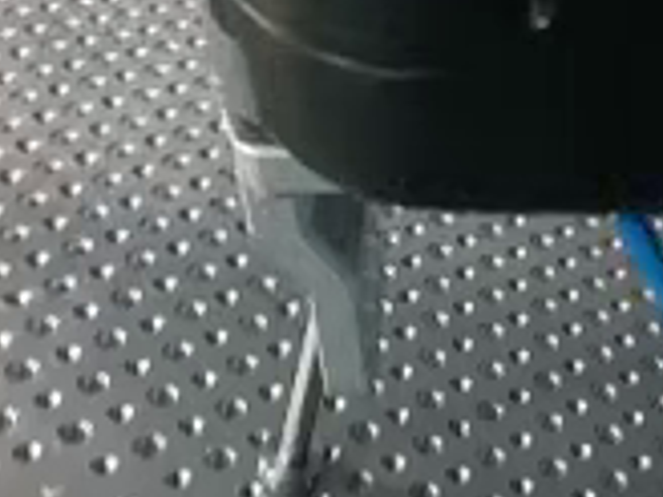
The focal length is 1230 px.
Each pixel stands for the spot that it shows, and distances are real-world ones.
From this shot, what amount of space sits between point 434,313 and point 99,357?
114 mm

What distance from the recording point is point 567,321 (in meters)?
0.43

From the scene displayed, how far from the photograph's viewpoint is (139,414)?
36.5cm

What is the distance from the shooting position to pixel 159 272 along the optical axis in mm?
416

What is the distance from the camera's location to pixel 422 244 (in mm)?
455

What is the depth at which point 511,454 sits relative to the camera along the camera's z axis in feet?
1.23

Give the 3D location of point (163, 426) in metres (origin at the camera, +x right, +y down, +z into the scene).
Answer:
(-0.048, 0.051, 0.362)

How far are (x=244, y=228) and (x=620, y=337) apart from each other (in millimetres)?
141

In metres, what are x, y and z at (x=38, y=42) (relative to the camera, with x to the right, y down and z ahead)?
(-0.115, -0.081, 0.515)

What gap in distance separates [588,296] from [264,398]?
135mm

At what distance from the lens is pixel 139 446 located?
358 mm

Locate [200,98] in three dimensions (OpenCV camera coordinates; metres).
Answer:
(-0.051, -0.059, 0.505)

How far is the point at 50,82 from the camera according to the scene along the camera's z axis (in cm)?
49.3

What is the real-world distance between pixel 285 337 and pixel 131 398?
5.6cm

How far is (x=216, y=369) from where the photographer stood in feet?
1.26

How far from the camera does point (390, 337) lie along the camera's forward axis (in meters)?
0.41
